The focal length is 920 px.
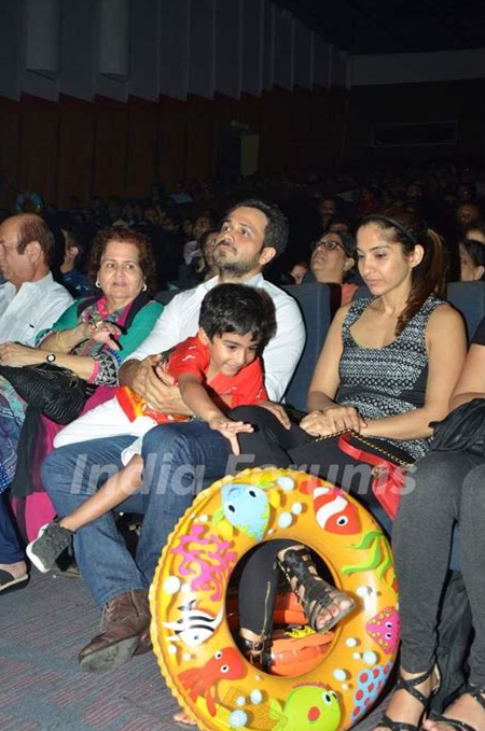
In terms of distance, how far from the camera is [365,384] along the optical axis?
260 centimetres

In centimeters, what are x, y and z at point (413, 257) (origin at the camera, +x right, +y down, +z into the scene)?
(49, -31, 263)

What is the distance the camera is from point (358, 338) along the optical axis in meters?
2.68

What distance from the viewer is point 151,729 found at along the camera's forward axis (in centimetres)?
207

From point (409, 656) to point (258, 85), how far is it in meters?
18.9

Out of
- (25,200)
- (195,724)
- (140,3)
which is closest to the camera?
(195,724)

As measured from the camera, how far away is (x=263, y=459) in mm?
2263

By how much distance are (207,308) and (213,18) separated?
15.9 metres

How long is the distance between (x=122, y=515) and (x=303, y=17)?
19752 mm

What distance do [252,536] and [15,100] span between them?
12.6 meters

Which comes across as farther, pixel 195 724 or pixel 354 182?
pixel 354 182

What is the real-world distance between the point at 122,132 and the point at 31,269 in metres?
12.5

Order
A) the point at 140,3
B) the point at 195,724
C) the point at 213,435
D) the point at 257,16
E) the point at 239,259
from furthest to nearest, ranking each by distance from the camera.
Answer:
the point at 257,16 > the point at 140,3 > the point at 239,259 > the point at 213,435 > the point at 195,724

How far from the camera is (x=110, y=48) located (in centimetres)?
1399

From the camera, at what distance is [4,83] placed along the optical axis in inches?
513

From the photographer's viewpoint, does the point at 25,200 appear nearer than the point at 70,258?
No

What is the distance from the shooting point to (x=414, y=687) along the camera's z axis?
2.00 metres

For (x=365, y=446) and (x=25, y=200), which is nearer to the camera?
(x=365, y=446)

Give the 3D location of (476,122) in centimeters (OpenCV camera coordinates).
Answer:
(559, -580, 2183)

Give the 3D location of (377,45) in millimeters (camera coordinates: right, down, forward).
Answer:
(3374, -7983, 22862)

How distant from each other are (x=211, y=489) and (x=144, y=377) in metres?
0.78

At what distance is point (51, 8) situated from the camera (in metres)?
12.8

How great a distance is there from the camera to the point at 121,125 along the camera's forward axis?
15444mm
